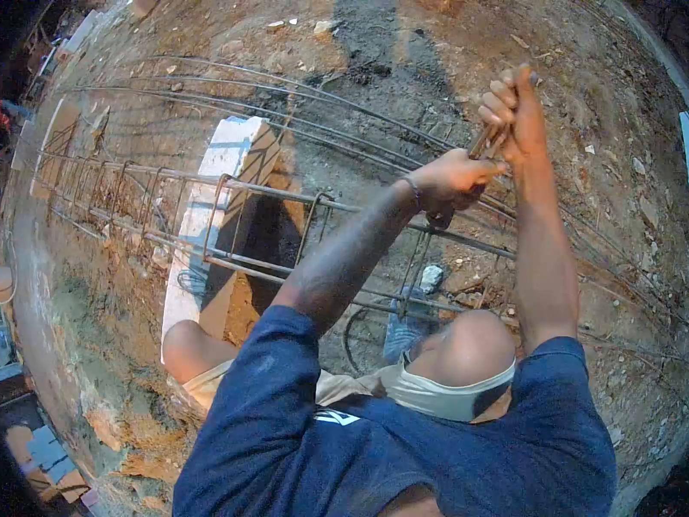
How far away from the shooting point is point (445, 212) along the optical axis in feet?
1.040

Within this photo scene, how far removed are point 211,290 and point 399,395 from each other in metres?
0.424

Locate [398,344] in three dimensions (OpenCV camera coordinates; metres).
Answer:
(0.120, 0.196, 0.573)

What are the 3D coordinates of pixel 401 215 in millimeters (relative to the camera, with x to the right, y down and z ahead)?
(65, -49, 297)

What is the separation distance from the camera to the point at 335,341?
637mm

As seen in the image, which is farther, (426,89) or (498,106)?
(426,89)

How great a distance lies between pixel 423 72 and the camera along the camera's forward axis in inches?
24.80

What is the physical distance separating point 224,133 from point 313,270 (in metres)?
0.392

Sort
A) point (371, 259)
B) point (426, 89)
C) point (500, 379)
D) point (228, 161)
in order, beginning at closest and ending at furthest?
point (500, 379) < point (371, 259) < point (228, 161) < point (426, 89)

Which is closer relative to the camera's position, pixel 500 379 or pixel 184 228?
pixel 500 379

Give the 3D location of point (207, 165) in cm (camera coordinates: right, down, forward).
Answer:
(-28.4, -18.6, 46.6)

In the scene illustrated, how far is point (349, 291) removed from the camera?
11.25 inches

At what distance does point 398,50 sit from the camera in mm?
638

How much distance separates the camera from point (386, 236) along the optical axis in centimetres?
29.7

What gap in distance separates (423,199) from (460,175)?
0.052m

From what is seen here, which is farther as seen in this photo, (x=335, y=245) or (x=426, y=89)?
(x=426, y=89)

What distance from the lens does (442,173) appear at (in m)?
0.267

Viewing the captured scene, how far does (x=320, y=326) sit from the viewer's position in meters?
0.268

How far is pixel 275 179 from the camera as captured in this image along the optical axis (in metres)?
0.657

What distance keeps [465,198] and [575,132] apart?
0.760 meters

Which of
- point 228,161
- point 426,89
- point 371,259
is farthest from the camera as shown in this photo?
point 426,89

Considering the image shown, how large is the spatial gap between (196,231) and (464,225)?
633mm

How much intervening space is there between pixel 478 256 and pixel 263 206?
0.573 metres
